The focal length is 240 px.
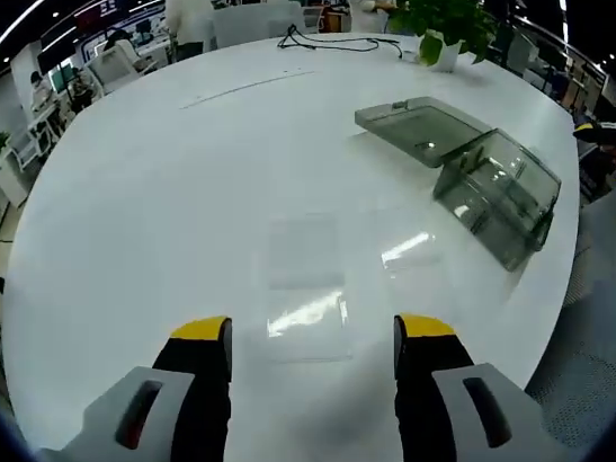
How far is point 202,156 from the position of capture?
25.2cm

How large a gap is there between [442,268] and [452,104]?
0.380 m

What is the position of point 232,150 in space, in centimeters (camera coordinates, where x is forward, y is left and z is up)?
(25.4, 8.8, 9.2)

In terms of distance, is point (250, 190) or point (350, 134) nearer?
point (250, 190)

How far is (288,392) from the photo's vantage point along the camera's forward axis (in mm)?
118

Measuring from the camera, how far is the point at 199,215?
0.198 meters

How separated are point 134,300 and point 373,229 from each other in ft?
0.669

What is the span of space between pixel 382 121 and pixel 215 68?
540mm

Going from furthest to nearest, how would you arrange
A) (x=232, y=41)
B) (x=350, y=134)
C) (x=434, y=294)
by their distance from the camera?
(x=232, y=41) > (x=350, y=134) > (x=434, y=294)

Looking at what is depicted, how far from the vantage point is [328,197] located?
0.207m

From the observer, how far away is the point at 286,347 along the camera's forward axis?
0.135 m

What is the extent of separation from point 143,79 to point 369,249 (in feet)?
3.156

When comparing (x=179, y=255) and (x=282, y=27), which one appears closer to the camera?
(x=179, y=255)

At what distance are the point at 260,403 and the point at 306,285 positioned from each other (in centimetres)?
8.6

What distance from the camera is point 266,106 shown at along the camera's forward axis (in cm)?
32.3

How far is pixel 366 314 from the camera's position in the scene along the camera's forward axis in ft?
0.482

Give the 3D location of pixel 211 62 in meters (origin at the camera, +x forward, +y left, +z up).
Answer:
(0.563, 0.310, 0.522)

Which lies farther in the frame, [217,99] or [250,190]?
[217,99]

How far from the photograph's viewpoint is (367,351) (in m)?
0.132

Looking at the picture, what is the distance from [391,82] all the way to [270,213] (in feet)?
1.332

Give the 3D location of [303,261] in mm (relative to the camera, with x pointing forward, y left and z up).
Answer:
(171, 3, -22)

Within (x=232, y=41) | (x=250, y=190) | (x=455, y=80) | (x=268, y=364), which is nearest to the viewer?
(x=268, y=364)

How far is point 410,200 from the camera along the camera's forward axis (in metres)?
0.205
